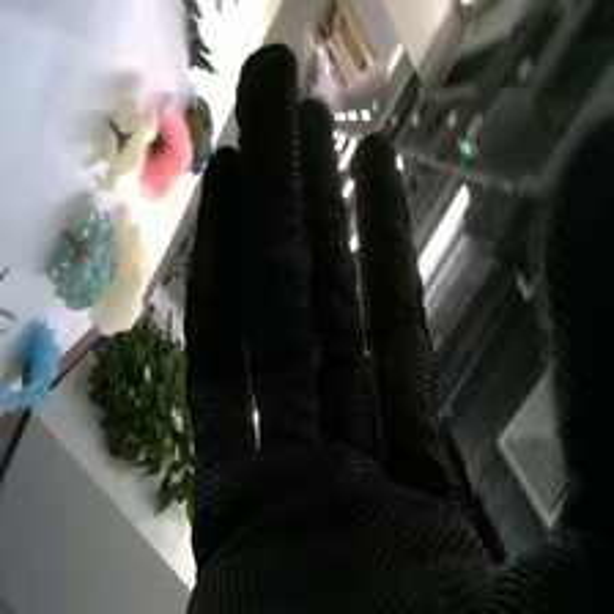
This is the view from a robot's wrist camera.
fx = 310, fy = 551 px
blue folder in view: No.
